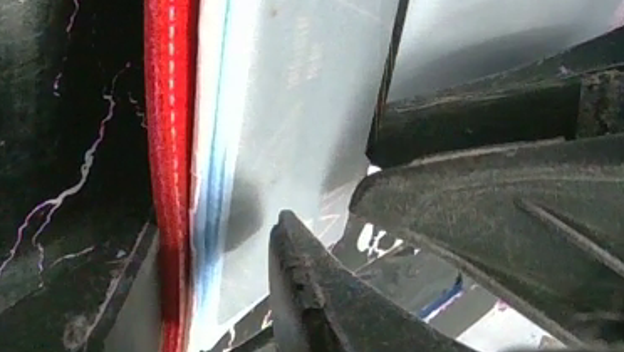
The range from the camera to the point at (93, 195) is 14.6 centimeters.
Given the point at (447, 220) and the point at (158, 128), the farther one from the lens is the point at (447, 220).
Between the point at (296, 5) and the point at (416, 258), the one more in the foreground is the point at (296, 5).
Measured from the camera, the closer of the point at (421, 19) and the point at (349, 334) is the point at (349, 334).
